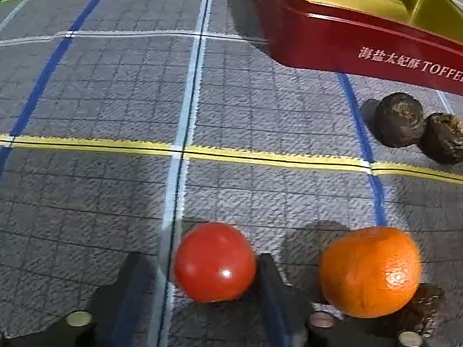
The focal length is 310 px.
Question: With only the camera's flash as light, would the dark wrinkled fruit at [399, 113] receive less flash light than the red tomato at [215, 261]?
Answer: Yes

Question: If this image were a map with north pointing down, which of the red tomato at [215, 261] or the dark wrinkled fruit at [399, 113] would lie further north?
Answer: The red tomato

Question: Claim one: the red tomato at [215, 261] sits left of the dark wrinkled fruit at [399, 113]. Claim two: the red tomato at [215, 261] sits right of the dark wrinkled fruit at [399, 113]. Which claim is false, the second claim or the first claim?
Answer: The second claim

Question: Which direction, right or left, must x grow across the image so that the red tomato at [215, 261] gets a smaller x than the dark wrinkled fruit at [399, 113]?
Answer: Right

